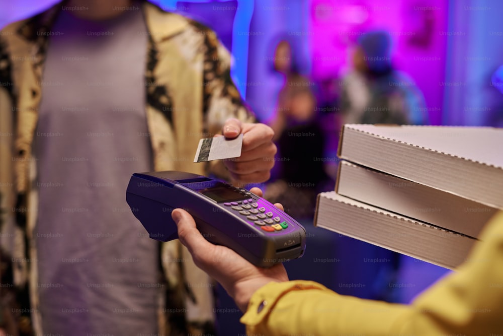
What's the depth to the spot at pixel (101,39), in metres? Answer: 1.199 metres
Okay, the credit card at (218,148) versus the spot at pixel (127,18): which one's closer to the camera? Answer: the credit card at (218,148)
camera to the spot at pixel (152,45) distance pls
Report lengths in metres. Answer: 1.178 metres
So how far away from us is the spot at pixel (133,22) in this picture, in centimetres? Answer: 120.0 centimetres
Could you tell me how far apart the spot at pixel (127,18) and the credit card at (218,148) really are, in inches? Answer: 19.4 inches
